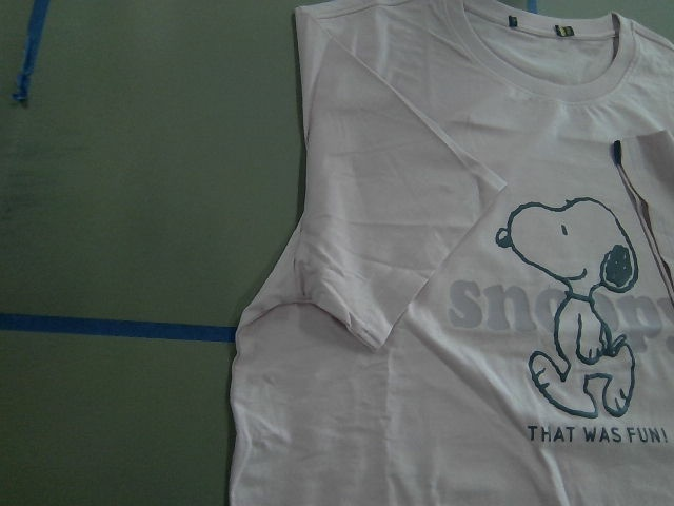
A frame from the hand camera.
Is the distance from the camera to pixel [291, 430] smaller than the distance from the camera to pixel [201, 61]? (yes/no) Answer: Yes
What distance separates pixel [146, 53] from the camera? Answer: 360 millimetres
is pixel [20, 100] closer than 540 millimetres to the camera
(yes/no) Answer: Yes
Straight-line distance, pixel [201, 61] to pixel [291, 430]? Answer: 272 millimetres
What's the z-distance of pixel [613, 485] from the camera? Answer: 336 millimetres
If I'm looking through this camera, how far away is pixel [260, 162]? Answer: 354 millimetres
